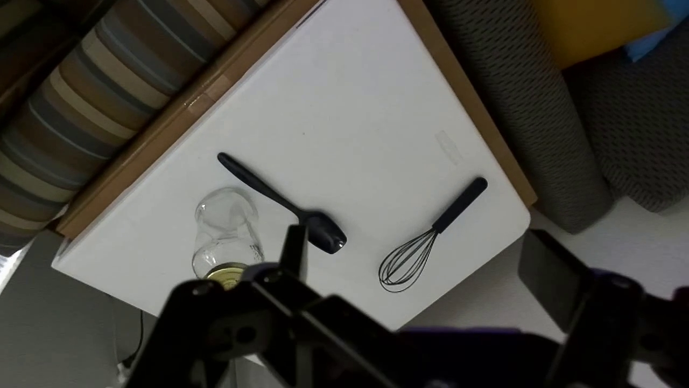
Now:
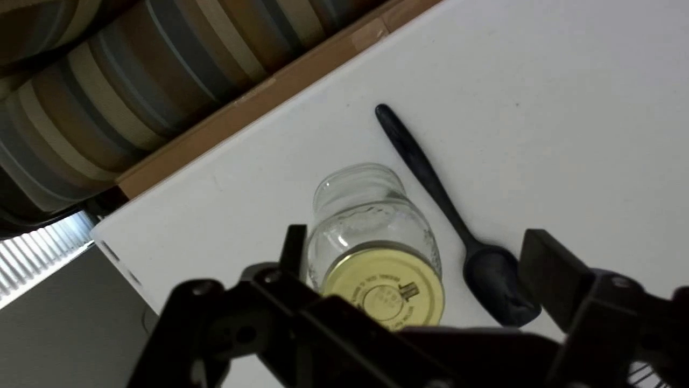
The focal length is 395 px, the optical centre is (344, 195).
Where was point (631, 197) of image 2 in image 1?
[385, 166]
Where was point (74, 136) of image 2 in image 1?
[12, 208]
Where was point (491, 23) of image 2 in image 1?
[274, 94]
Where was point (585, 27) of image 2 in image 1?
[331, 85]
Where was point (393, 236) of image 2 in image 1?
[230, 256]
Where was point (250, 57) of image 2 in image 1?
[121, 129]
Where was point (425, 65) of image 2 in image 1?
[240, 125]
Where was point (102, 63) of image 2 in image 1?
[14, 159]
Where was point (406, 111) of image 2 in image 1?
[237, 152]
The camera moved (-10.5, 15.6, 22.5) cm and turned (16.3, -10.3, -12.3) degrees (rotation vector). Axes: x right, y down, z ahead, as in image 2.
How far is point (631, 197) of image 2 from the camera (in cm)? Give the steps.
Match in image 1: (385, 166)
Lens distortion: small
With the camera's turn undone = (385, 166) rotated by (-16.3, 10.3, 12.3) degrees = (454, 298)
Shift in x = 454 - 631 = -177 px
Pixels from centre = 454 - 344 = 110 px
Depth = (focal length · move right - pixels from centre · move ahead) / shift = (395 · (-10.5) - 110 · 22.5) / (-177) = (-4147.5 - 2475) / (-177) = -6622.5 / (-177) = 37.4 cm
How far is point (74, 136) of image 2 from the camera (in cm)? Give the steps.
Match in image 1: (12, 208)
Lens distortion: small
With the camera's turn undone = (12, 208) rotated by (-16.3, 10.3, 12.3) degrees = (105, 256)
Shift in y = 256 - 136 = 120 px
Pixels from centre = 256 - 195 = 61 px
Depth = (focal length · move down - pixels from centre · move ahead) / shift = (395 · 15.6 - 61 · 22.5) / 120 = (6162 - 1372.5) / 120 = 4789.5 / 120 = 39.9 cm
